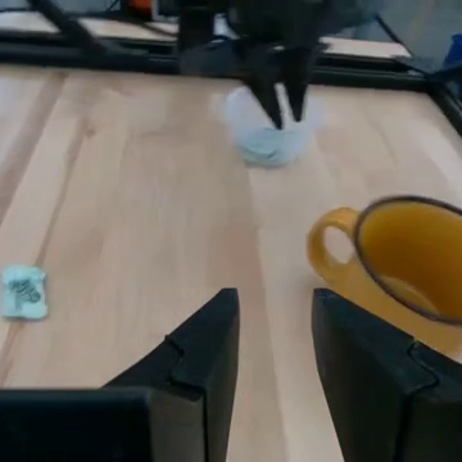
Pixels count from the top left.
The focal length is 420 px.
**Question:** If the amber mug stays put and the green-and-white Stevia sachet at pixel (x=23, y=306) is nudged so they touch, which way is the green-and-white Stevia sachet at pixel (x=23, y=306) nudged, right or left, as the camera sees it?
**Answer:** right

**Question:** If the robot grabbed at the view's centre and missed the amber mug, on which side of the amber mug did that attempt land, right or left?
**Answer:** left

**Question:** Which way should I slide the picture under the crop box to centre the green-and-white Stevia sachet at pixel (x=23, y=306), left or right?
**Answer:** right

